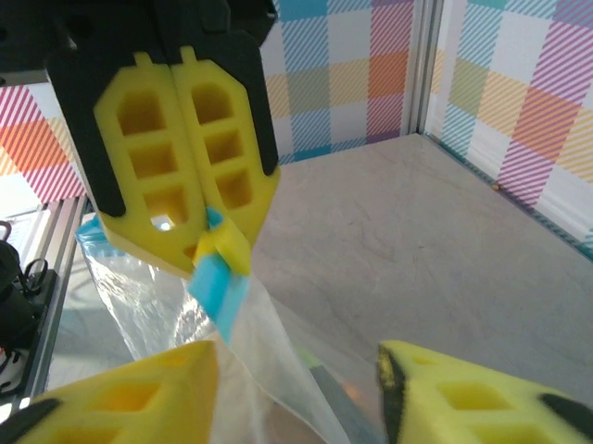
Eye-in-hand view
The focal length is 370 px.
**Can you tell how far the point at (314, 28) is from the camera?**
658mm.

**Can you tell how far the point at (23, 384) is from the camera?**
419mm.

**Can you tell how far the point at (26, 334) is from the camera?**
463mm.

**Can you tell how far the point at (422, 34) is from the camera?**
711mm.

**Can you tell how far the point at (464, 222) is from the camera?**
566mm.

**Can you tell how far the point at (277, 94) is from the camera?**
714mm.

